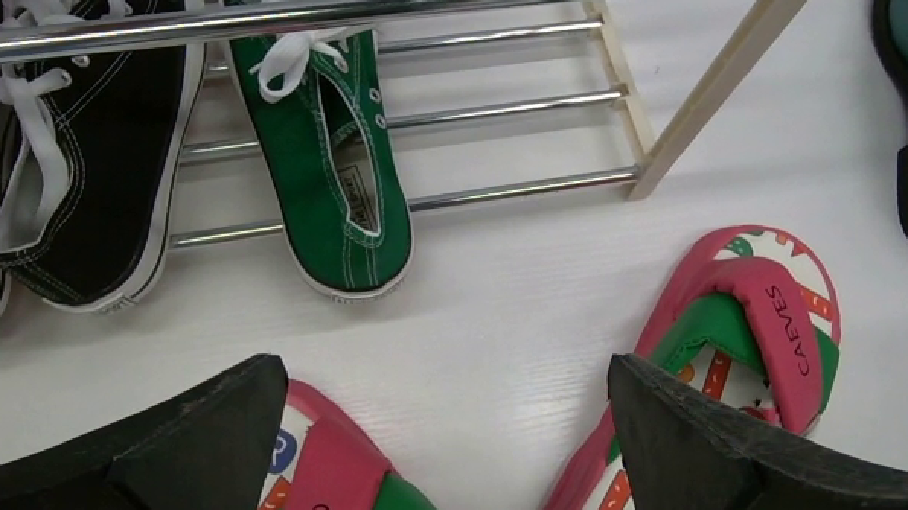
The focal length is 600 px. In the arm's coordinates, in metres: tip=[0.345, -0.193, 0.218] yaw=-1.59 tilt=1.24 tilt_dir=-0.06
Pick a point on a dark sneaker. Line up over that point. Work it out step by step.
Dark sneaker: pixel (79, 223)
Spot straight below the gripper: (426, 453)
Gap right in the picture ~ -0.164 m
Gap up in the picture ~ 0.094 m
Picture right, in the arm's axes = (cos(yaw), sin(yaw)) = (cos(-1.59), sin(-1.59)) = (-0.019, -1.000)
Picture up, in the arm's axes = (-sin(yaw), cos(yaw)) = (1.000, -0.019)
Move = gap right * picture right + gap up * picture up = -0.164 * (-0.019, -1.000) + 0.094 * (1.000, -0.019) = (0.097, 0.162) m
New position = tip + move = (0.345, -0.193) + (0.097, 0.162) = (0.442, -0.031) m
Length of the move = sqrt(0.097**2 + 0.162**2) = 0.189 m
Already lined up (within 0.02 m)? 0.189 >= 0.02, so no
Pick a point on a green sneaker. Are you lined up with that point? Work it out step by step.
Green sneaker: pixel (306, 82)
Spot straight below the gripper: (426, 453)
Gap right in the picture ~ -0.064 m
Gap up in the picture ~ 0.169 m
Picture right, in the arm's axes = (cos(yaw), sin(yaw)) = (cos(-1.59), sin(-1.59)) = (-0.019, -1.000)
Picture up, in the arm's axes = (-sin(yaw), cos(yaw)) = (1.000, -0.019)
Move = gap right * picture right + gap up * picture up = -0.064 * (-0.019, -1.000) + 0.169 * (1.000, -0.019) = (0.170, 0.061) m
New position = tip + move = (0.345, -0.193) + (0.170, 0.061) = (0.515, -0.132) m
Length of the move = sqrt(0.170**2 + 0.061**2) = 0.181 m
Lined up (within 0.02 m)? 0.181 >= 0.02, so no
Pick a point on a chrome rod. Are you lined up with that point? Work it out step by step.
Chrome rod: pixel (212, 25)
Spot straight below the gripper: (426, 453)
Gap right in the picture ~ -0.076 m
Gap up in the picture ~ 0.115 m
Picture right, in the arm's axes = (cos(yaw), sin(yaw)) = (cos(-1.59), sin(-1.59)) = (-0.019, -1.000)
Picture up, in the arm's axes = (-sin(yaw), cos(yaw)) = (1.000, -0.019)
Move = gap right * picture right + gap up * picture up = -0.076 * (-0.019, -1.000) + 0.115 * (1.000, -0.019) = (0.116, 0.074) m
New position = tip + move = (0.345, -0.193) + (0.116, 0.074) = (0.461, -0.119) m
Length of the move = sqrt(0.116**2 + 0.074**2) = 0.138 m
Lined up (within 0.02 m)? 0.138 >= 0.02, so no
